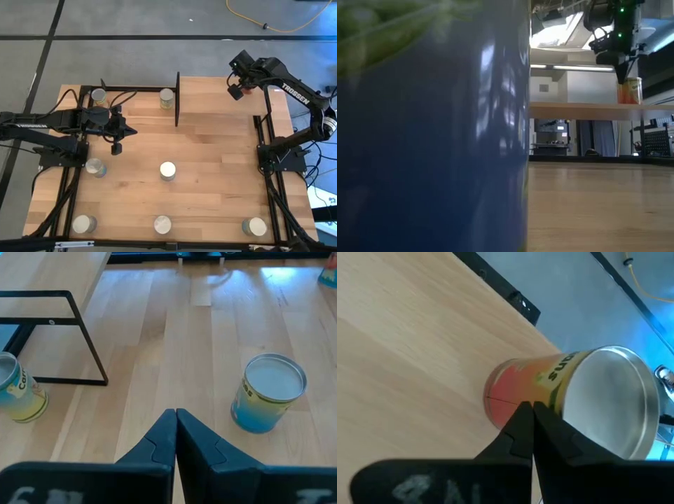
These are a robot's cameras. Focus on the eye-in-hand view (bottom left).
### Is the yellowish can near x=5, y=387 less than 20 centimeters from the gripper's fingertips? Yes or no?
no

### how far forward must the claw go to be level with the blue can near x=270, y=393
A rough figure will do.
about 14 centimeters

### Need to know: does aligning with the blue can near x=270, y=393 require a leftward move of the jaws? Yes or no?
no

